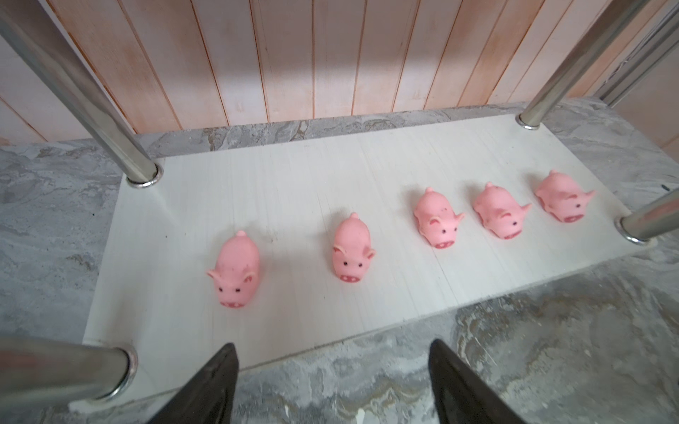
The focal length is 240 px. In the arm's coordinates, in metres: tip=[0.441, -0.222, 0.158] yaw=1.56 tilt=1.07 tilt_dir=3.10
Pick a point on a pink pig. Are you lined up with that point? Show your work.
Pink pig: pixel (234, 274)
Spot straight below the gripper: (322, 372)
Gap right in the picture ≈ -0.064 m
Gap up in the picture ≈ 0.048 m
Picture right, in the arm's axes = (cos(yaw), sin(yaw)) = (cos(1.56), sin(1.56)) = (0.011, 1.000)
Picture up, in the arm's axes = (-sin(yaw), cos(yaw)) = (-1.000, 0.011)
Move = gap right × picture right + gap up × picture up = -0.064 × (0.011, 1.000) + 0.048 × (-1.000, 0.011) = (-0.049, -0.063) m
Target = tip + move = (0.441, -0.222) + (-0.049, -0.063) = (0.392, -0.285) m
Length of the move = √((-0.049)² + (-0.063)²) = 0.080 m
Lined up (within 0.02 m)? 0.080 ≥ 0.02, so no
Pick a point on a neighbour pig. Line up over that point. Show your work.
Neighbour pig: pixel (564, 200)
Spot straight below the gripper: (322, 372)
Gap right in the picture ≈ 0.219 m
Gap up in the picture ≈ 0.124 m
Picture right, in the arm's axes = (cos(yaw), sin(yaw)) = (cos(1.56), sin(1.56)) = (0.011, 1.000)
Picture up, in the arm's axes = (-sin(yaw), cos(yaw)) = (-1.000, 0.011)
Move = gap right × picture right + gap up × picture up = 0.219 × (0.011, 1.000) + 0.124 × (-1.000, 0.011) = (-0.122, 0.220) m
Target = tip + move = (0.441, -0.222) + (-0.122, 0.220) = (0.319, -0.002) m
Length of the move = √((-0.122)² + 0.220²) = 0.252 m
Lined up before moving (within 0.02 m)? 0.252 ≥ 0.02, so no
